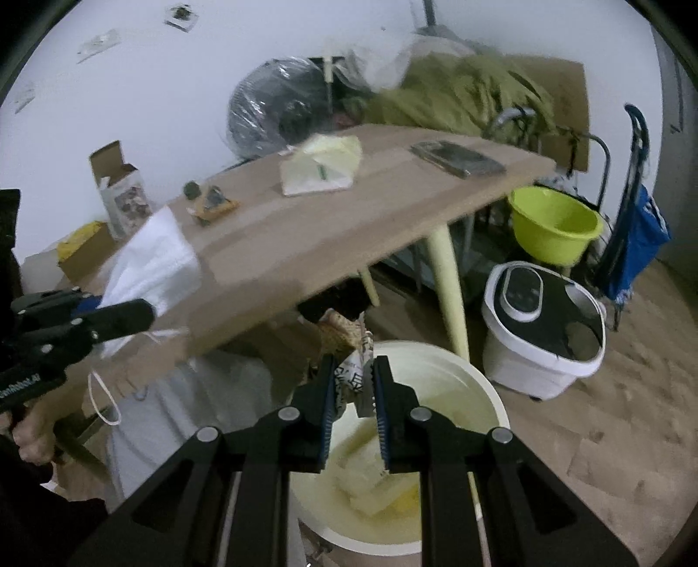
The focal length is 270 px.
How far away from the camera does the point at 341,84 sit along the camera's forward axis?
2.496 feet

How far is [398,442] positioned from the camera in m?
0.071

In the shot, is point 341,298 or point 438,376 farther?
point 341,298

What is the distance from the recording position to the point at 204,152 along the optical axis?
2.413 feet

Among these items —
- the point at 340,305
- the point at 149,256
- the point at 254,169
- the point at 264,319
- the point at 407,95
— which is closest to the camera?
the point at 149,256

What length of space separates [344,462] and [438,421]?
0.342 meters

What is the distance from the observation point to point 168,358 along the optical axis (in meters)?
0.161

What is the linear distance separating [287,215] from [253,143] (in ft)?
2.300

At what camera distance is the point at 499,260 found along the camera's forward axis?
3.467 feet

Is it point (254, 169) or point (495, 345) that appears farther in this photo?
point (495, 345)

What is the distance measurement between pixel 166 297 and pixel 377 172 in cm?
30.2

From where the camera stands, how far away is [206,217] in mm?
317

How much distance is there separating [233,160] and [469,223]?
0.844 metres

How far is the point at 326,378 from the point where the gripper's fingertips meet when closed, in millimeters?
32

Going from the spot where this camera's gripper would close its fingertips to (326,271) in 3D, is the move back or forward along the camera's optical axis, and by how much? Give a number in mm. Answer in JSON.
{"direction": "forward", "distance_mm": 71}

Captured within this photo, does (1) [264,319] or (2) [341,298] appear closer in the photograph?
(1) [264,319]

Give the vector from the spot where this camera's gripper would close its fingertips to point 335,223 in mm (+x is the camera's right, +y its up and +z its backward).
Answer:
(-18, 100, -118)

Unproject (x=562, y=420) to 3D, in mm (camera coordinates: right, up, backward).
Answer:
(694, -429, -599)

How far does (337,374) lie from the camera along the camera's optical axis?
108mm

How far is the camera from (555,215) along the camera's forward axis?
85.8 cm

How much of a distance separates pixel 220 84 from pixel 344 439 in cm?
106.6

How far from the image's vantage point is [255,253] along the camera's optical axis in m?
0.238

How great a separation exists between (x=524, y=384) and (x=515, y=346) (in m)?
0.224

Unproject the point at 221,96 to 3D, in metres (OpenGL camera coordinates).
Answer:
(-0.454, 0.674, -0.655)

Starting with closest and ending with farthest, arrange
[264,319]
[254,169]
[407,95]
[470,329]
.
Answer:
[264,319] < [254,169] < [407,95] < [470,329]

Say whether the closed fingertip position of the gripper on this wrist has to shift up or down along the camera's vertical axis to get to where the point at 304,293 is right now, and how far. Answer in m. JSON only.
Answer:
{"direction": "up", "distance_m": 0.035}

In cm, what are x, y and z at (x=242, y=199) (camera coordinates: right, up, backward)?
(-17.3, 14.3, -37.4)
